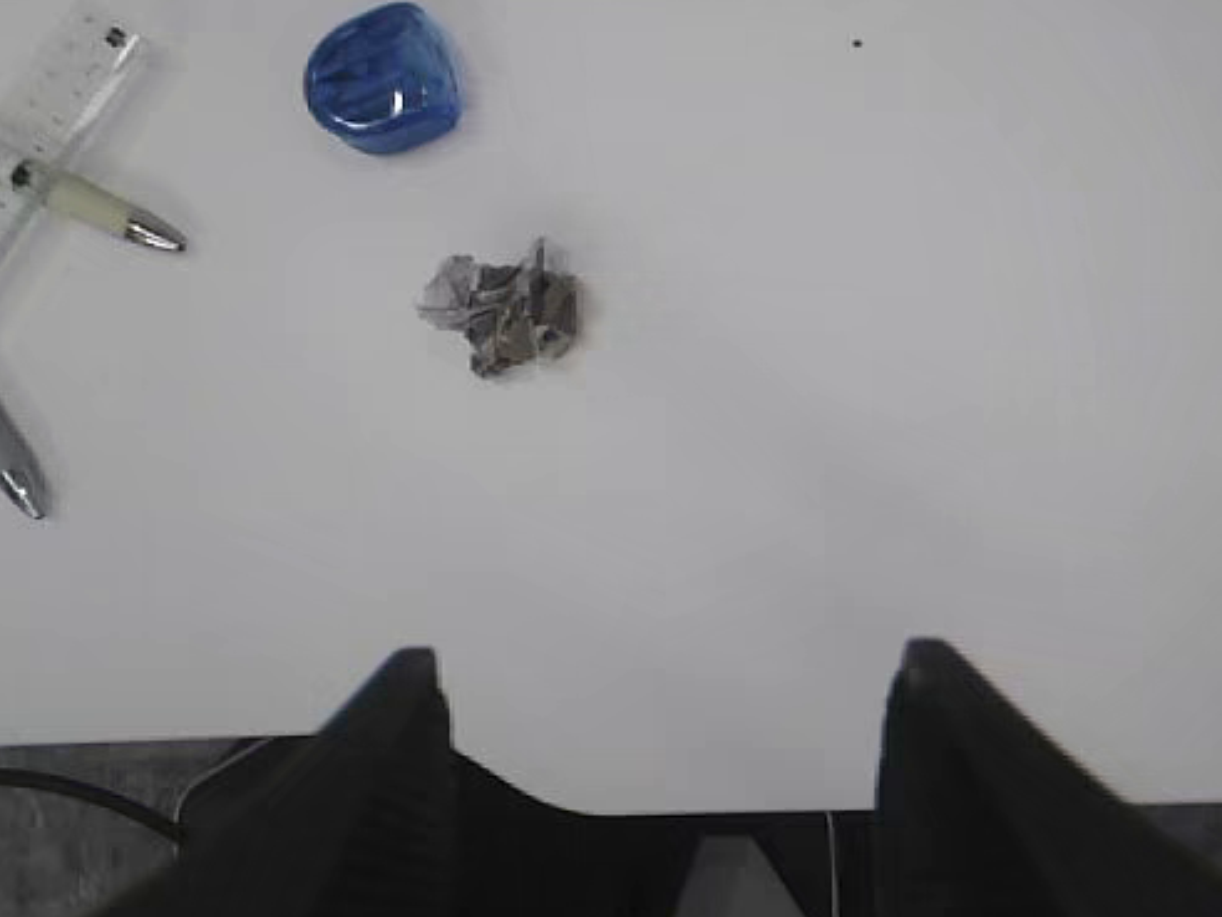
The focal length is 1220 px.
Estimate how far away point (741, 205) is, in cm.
34.1
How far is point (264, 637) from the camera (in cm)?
35.4
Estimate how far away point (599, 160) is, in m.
0.35
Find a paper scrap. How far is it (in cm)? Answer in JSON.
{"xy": [502, 311], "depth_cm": 32.8}
